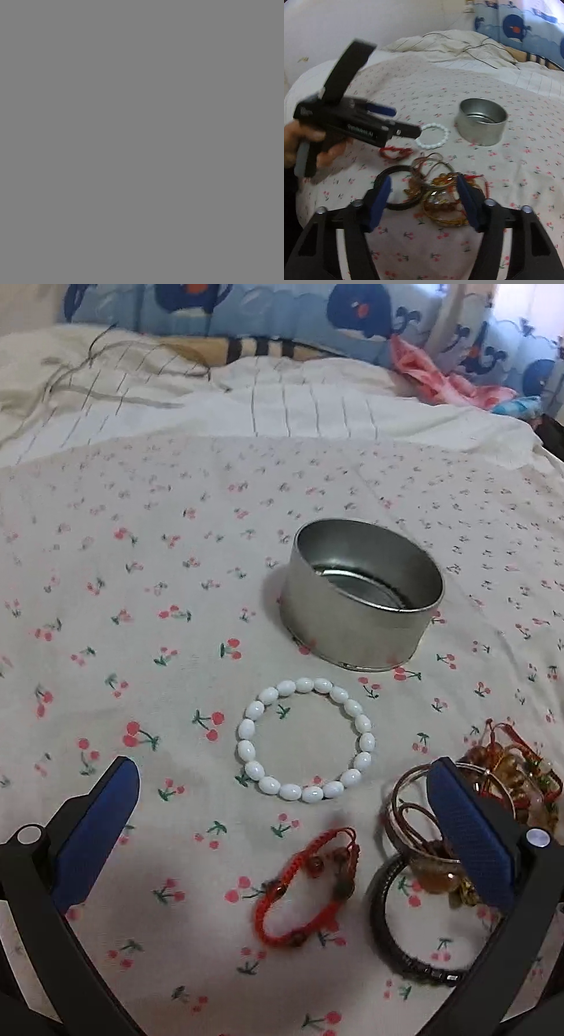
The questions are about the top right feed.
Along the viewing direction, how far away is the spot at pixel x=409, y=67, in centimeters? 53.9 centimeters.
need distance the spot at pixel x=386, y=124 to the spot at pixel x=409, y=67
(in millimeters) 515 millimeters.
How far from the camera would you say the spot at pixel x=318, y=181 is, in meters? 0.181 meters.
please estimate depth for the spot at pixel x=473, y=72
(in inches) 19.8 inches.
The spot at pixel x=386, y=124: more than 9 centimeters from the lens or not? Yep.
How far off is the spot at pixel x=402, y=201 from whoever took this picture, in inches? 6.5 inches.
